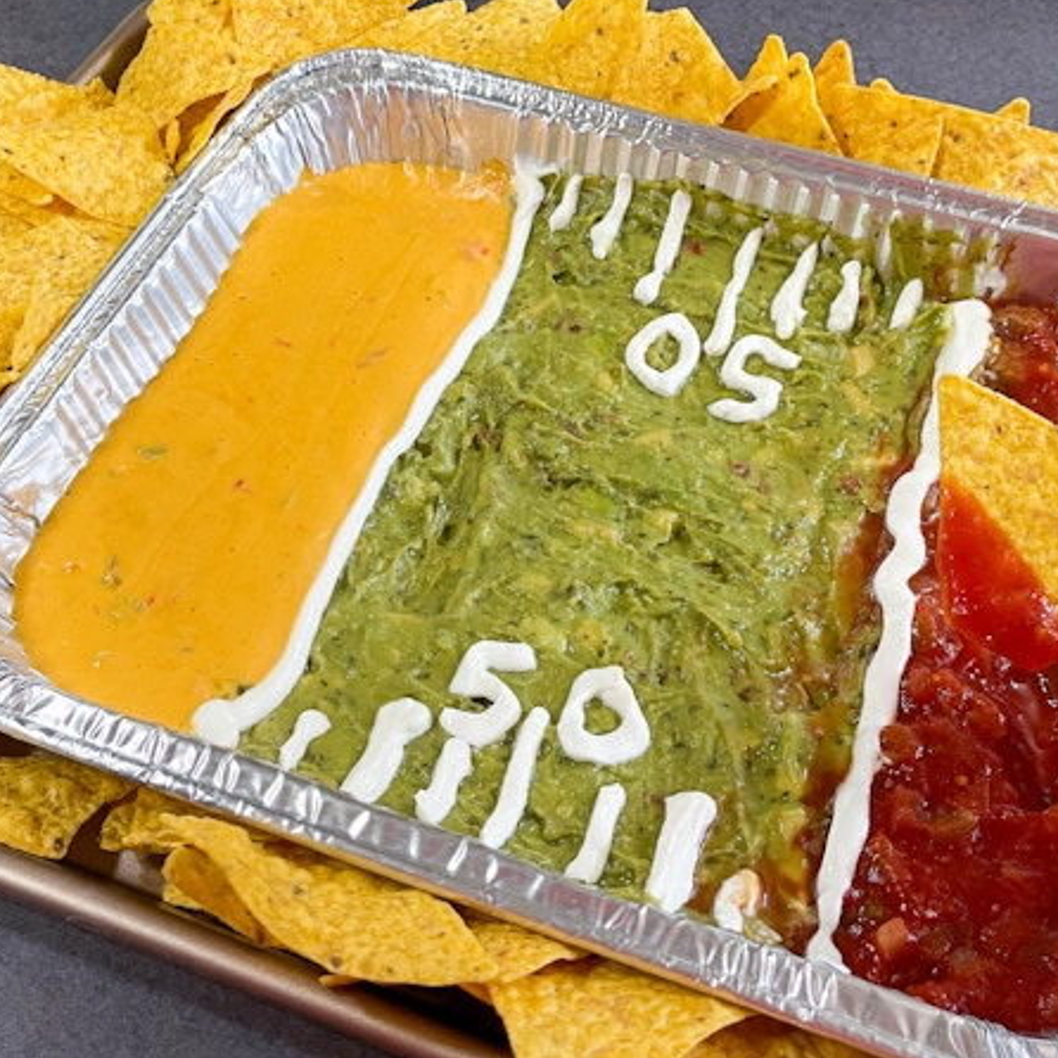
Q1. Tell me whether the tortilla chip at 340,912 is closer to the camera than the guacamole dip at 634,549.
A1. Yes

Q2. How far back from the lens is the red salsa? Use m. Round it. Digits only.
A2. 0.43

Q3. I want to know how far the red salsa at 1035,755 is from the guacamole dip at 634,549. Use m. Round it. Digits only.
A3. 0.10

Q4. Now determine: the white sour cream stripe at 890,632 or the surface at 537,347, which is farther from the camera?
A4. surface at 537,347

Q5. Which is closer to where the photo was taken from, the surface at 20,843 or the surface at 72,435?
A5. surface at 20,843

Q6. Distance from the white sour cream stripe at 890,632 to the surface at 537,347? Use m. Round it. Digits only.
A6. 0.12

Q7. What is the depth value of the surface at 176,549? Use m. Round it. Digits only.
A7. 0.47

